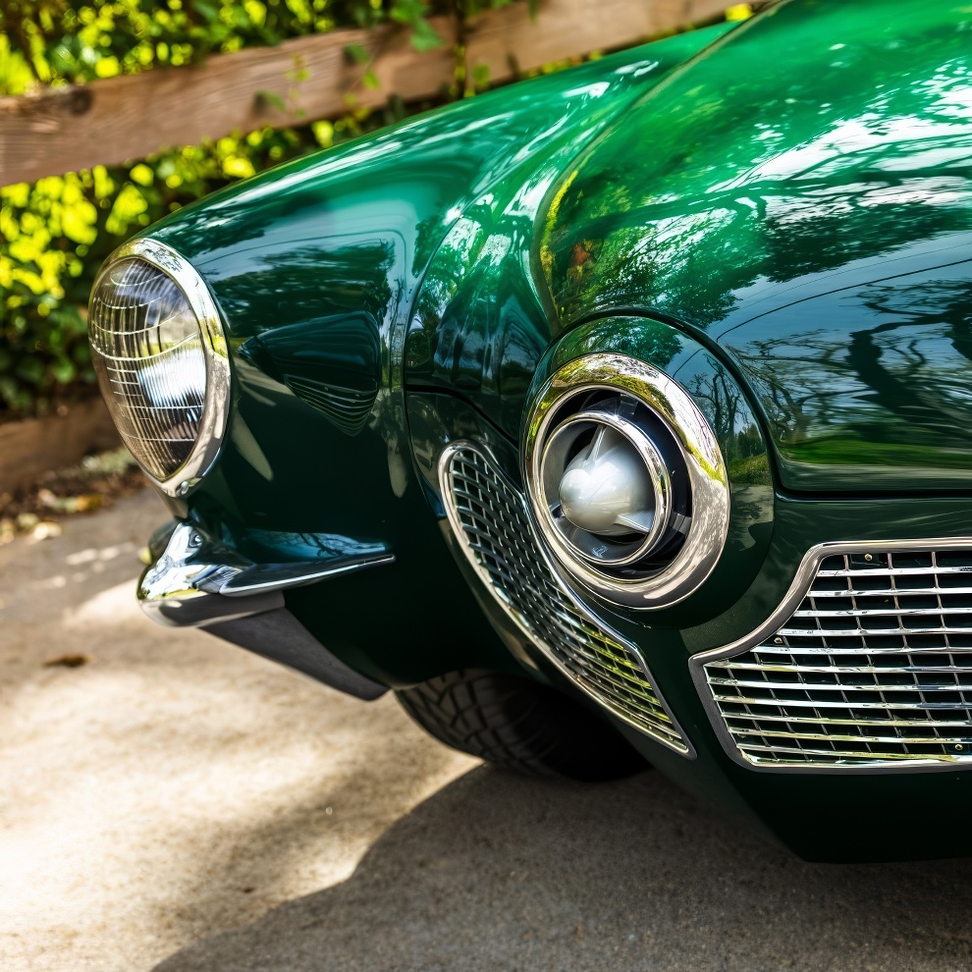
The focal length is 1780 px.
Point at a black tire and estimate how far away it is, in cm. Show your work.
Location: (519, 726)
Edges: (396, 692), (647, 765)
Size in pixels = sqrt((647 - 396)^2 + (765 - 692)^2) = 261 px
Real size: about 21.8 cm
Distance from the camera = focal length * real size / size in pixels = 1780 * 21.8 / 261 = 148.7 cm
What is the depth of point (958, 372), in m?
1.021
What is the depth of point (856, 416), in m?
1.039
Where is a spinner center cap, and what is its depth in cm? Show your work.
Location: (608, 487)
Edges: (598, 431), (617, 533)
Size in pixels = sqrt((617 - 598)^2 + (533 - 431)^2) = 104 px
Real size: about 6.4 cm
Distance from the camera = focal length * real size / size in pixels = 1780 * 6.4 / 104 = 109.5 cm
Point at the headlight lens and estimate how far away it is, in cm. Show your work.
Location: (159, 362)
Edges: (137, 244), (183, 486)
Size in pixels = sqrt((183 - 137)^2 + (486 - 244)^2) = 246 px
Real size: about 18.3 cm
Distance from the camera = focal length * real size / size in pixels = 1780 * 18.3 / 246 = 132.4 cm
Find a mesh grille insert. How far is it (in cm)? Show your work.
Location: (546, 595)
Edges: (443, 465), (678, 751)
Size in pixels = sqrt((678 - 443)^2 + (751 - 465)^2) = 370 px
Real size: about 25.6 cm
Distance from the camera = focal length * real size / size in pixels = 1780 * 25.6 / 370 = 123.2 cm
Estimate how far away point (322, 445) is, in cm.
130.6
